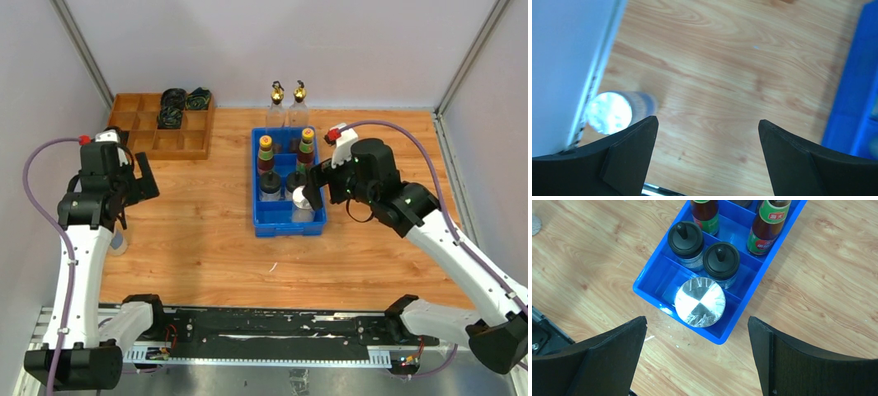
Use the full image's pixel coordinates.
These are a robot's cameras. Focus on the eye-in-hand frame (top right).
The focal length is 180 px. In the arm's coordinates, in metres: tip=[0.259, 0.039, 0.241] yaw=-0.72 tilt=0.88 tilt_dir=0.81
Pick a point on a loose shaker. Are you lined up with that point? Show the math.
Loose shaker: at (609, 112)
Spot straight below the gripper: (702, 109)
Offset right in the picture: about -0.120 m
Offset up in the picture: about 0.001 m
Picture right, in the arm's axes = (cos(yaw), sin(yaw)) = (cos(-0.72), sin(-0.72)) = (0.752, -0.659)
Picture up, in the arm's axes = (-sin(yaw), cos(yaw)) = (0.659, 0.752)
Move = offset right * picture right + offset up * picture up = -0.120 * (0.752, -0.659) + 0.001 * (0.659, 0.752) = (-0.090, 0.080) m
Target = tip + move = (0.259, 0.039) + (-0.090, 0.080) = (0.169, 0.119) m
Distance to move = sqrt((-0.090)^2 + 0.080^2) = 0.120 m
Lined up (within 0.02 m)? 0.120 >= 0.02, so no
